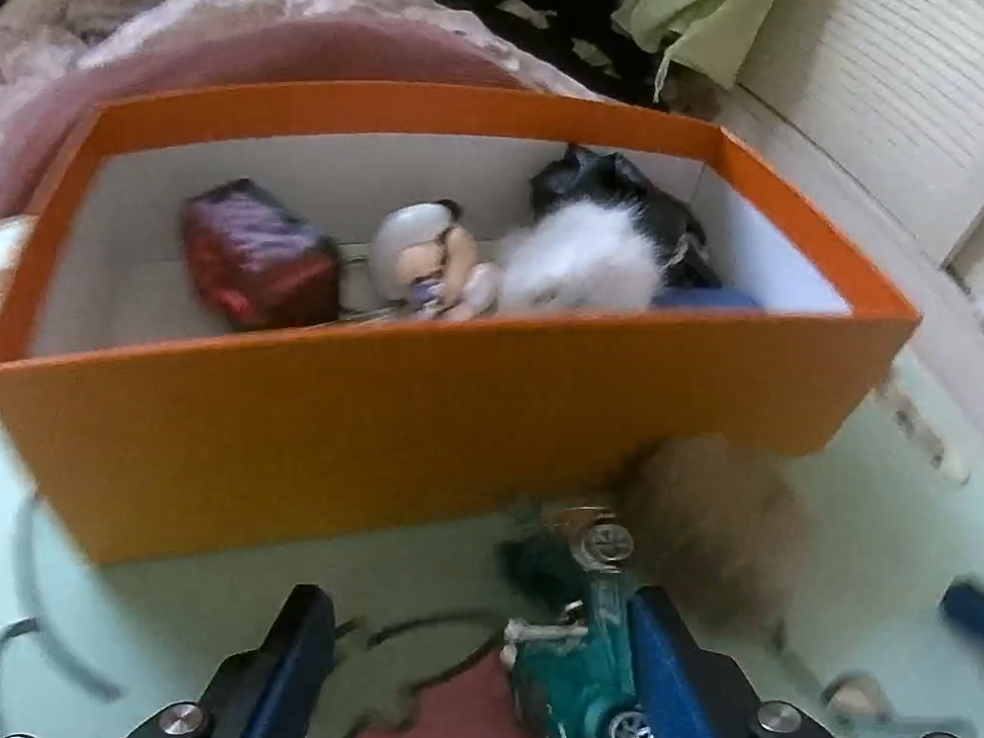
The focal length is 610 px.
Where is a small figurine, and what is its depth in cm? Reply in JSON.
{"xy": [425, 257], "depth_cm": 18.0}
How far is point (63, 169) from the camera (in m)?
0.124
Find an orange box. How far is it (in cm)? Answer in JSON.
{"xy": [167, 436], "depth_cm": 10.2}
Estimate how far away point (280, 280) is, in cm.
15.1
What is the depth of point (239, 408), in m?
0.102
